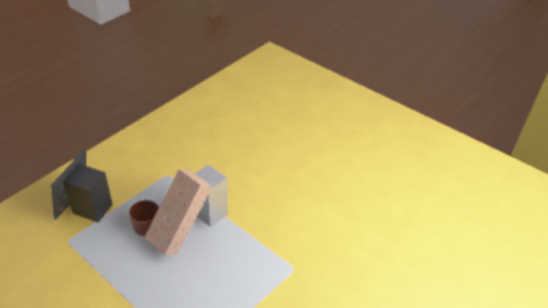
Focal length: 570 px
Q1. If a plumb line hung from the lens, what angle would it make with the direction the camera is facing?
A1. 48°.

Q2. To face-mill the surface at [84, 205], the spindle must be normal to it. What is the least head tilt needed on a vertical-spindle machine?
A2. 90°.

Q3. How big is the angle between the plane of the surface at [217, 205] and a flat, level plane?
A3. 90°.

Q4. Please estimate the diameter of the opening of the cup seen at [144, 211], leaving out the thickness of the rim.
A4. 58 millimetres.

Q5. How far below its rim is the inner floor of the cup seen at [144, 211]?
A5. 37 millimetres.

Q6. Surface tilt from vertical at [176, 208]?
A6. 41°.

